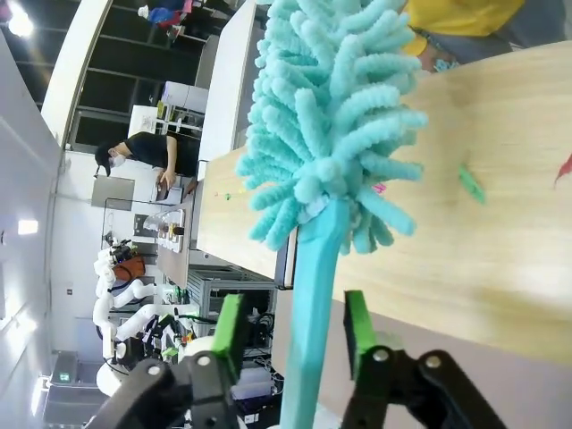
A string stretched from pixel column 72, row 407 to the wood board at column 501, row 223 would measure 5.78 m.
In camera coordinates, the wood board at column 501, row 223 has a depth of 0.17 m.
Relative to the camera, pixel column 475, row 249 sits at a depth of 0.19 m.
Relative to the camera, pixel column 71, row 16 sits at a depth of 4.29 m.
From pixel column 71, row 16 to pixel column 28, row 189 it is 3.60 m.
